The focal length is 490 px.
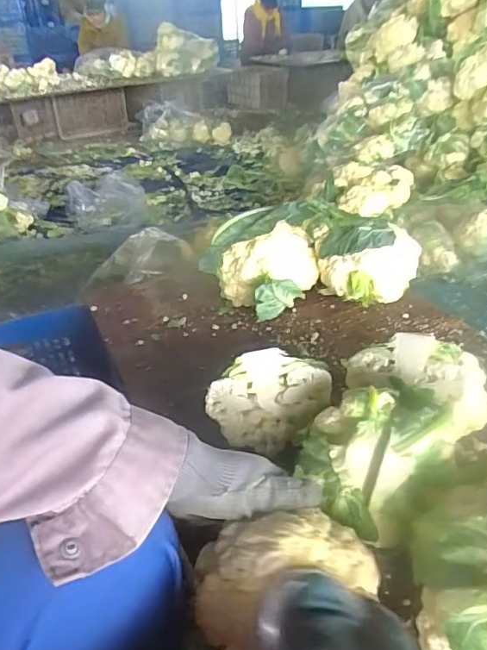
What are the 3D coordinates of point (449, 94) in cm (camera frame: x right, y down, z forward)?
(68.6, -76.9, 163.2)

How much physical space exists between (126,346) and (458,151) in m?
1.308

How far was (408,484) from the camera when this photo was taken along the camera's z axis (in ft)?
1.405

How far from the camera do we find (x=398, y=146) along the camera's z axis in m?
1.686

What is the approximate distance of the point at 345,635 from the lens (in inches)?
11.38

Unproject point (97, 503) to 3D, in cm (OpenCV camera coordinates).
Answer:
(-9.5, 11.6, 32.4)

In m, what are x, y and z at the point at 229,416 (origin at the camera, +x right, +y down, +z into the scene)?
(-0.016, 0.103, 0.558)

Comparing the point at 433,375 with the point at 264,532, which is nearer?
the point at 264,532

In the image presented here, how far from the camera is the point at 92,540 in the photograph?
33.0 cm

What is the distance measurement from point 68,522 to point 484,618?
0.901ft

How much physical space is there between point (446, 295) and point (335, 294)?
72.5 centimetres

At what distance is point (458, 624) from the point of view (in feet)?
1.038

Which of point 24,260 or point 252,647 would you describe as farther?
point 24,260

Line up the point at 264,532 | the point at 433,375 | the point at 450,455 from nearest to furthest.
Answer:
1. the point at 264,532
2. the point at 450,455
3. the point at 433,375

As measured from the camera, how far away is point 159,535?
0.358 metres

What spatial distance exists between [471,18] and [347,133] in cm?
59.5

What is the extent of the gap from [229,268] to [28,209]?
1.587 metres

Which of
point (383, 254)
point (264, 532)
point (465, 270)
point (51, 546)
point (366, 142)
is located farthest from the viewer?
point (366, 142)

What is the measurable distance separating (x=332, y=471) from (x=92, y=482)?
0.720 feet

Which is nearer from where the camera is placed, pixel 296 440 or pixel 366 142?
pixel 296 440

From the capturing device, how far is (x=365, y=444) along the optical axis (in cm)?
43.5

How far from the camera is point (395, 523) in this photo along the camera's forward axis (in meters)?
0.436

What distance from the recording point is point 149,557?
351 millimetres
